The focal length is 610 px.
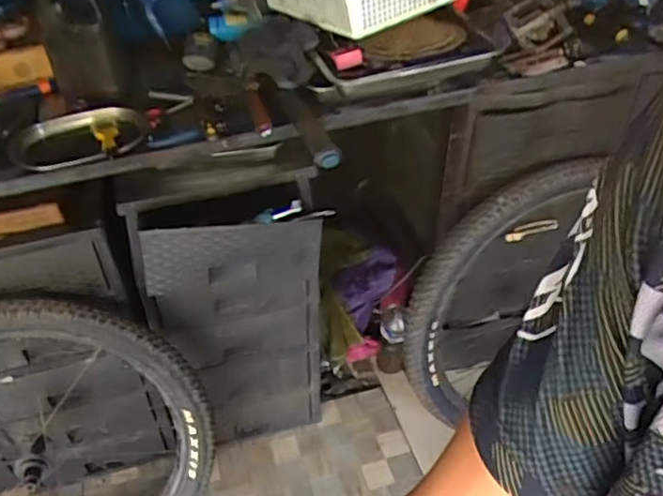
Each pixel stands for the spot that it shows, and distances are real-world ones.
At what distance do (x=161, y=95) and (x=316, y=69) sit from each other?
0.281 metres

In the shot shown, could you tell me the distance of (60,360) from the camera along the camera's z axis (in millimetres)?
1161

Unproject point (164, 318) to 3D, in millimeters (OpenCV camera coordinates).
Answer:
(-344, 145, 1234)

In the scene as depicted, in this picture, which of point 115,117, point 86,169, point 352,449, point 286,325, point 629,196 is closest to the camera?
point 629,196

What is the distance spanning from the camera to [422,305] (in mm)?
1228

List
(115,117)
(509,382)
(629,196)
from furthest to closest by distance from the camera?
(115,117)
(509,382)
(629,196)

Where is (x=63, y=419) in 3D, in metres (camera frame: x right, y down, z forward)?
(-0.577, 0.369, 1.266)

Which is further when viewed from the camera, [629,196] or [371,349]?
[371,349]

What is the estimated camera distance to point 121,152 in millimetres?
919

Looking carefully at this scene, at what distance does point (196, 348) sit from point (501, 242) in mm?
668

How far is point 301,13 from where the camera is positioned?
3.395ft

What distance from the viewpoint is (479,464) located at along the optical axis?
11.90 inches

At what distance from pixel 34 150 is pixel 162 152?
22.2 centimetres

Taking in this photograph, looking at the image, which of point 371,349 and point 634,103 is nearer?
point 634,103

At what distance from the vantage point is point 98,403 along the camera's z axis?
1275 millimetres

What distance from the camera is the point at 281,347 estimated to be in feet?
4.512

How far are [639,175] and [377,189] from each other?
1.355 m

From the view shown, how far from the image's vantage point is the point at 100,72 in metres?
1.019

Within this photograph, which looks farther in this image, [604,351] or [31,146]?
[31,146]

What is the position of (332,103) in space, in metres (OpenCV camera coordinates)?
(0.000, -0.246, 1.060)

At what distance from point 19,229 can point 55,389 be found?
387mm

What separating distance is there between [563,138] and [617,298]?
3.352ft

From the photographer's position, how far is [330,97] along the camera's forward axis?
3.435ft
